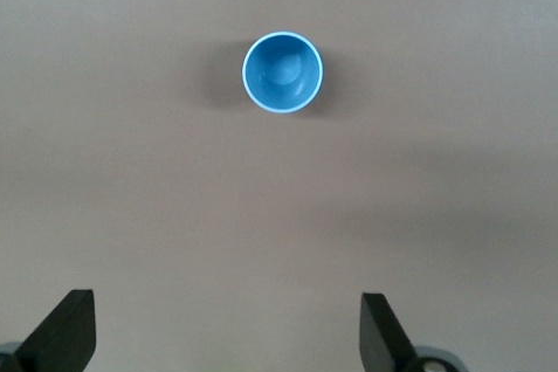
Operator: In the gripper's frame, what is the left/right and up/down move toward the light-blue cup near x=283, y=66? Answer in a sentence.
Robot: Go 41 mm right and 100 mm up.
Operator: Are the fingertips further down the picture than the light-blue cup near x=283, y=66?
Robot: Yes.
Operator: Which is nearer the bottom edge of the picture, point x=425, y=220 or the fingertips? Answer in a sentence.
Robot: The fingertips are nearer the bottom of the picture than point x=425, y=220.
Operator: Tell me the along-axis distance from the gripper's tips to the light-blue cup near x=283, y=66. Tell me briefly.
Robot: 394 mm ahead.
